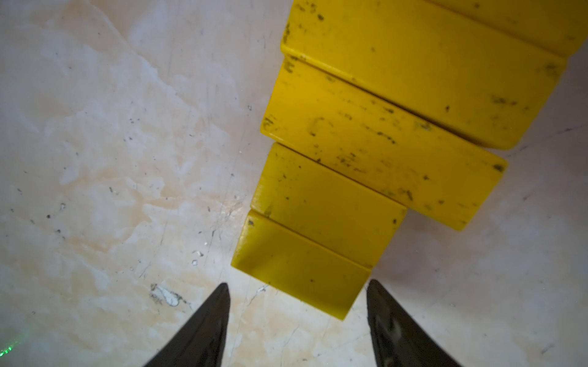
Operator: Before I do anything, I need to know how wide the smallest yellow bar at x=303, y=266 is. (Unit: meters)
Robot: 0.028 meters
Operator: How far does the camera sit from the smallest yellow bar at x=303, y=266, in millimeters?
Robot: 95 millimeters
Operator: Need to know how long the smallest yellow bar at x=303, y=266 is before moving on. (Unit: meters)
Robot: 0.059 meters
